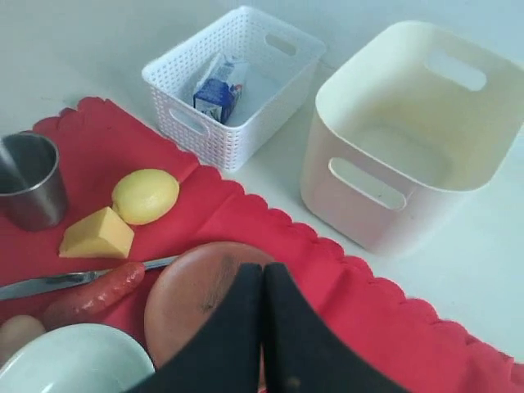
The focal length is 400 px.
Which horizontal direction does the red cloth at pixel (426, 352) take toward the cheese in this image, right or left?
Left
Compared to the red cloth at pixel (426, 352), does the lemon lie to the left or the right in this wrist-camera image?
Left
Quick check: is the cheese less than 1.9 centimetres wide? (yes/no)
No
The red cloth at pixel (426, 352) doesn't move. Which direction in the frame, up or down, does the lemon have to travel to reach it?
Down
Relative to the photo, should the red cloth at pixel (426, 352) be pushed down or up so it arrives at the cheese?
Up
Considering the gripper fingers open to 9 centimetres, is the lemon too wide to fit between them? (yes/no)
No
